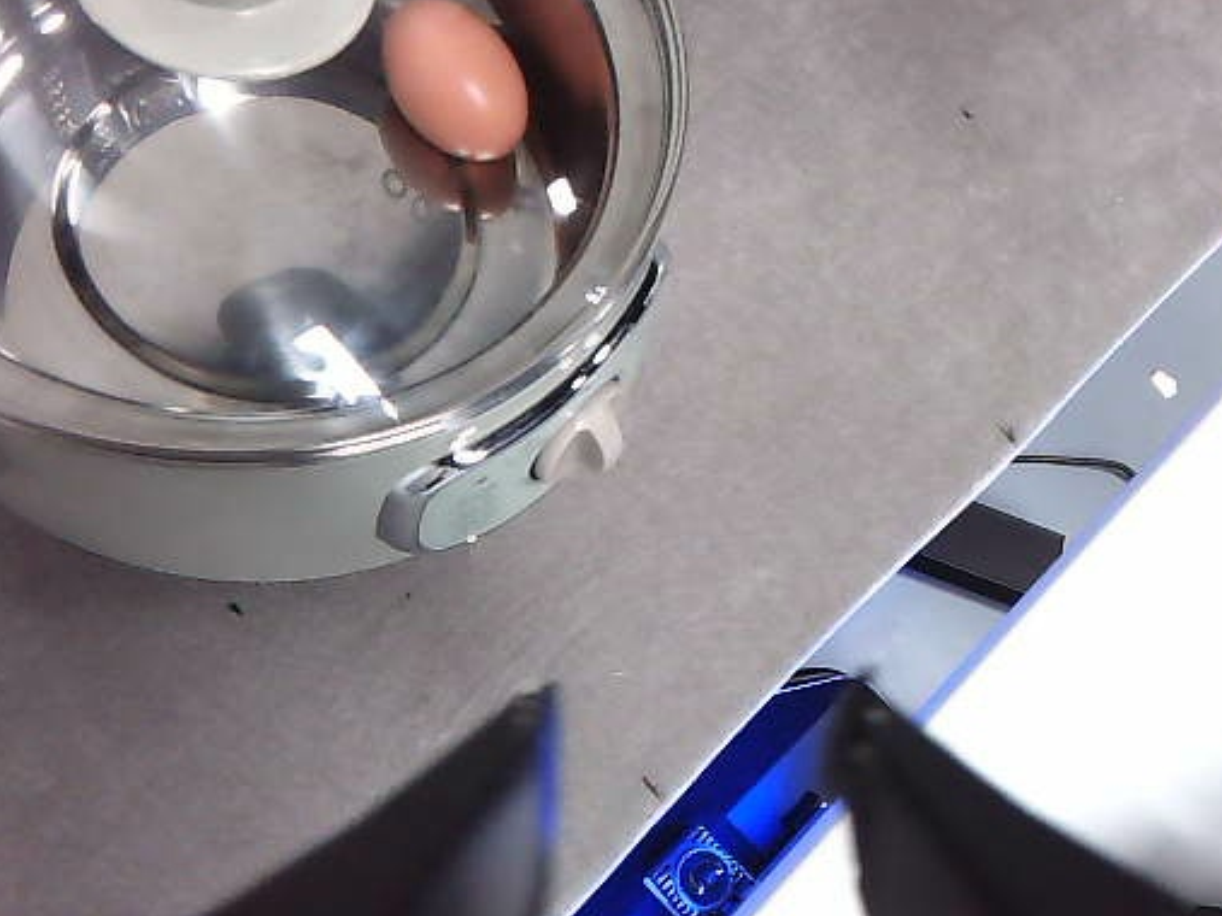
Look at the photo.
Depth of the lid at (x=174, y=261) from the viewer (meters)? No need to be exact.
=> 0.37
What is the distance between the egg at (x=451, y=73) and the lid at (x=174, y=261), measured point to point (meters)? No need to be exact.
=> 0.11
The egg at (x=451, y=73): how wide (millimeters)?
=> 43
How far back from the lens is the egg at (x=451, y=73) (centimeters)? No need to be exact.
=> 36
